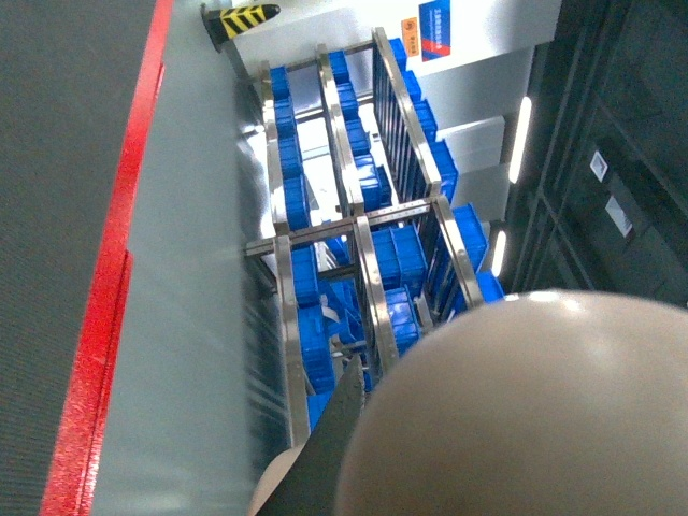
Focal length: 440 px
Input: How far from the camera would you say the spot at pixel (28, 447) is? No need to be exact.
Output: 20 cm.
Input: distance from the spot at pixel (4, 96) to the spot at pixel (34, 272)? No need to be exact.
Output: 10 cm.
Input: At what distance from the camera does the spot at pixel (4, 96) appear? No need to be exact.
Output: 24 cm.
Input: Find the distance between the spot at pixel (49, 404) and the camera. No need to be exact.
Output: 22 cm.
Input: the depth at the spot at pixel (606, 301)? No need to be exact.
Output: 8 cm.
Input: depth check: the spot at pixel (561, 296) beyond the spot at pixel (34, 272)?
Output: Nope.
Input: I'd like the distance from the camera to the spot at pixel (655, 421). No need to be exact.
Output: 6 cm.
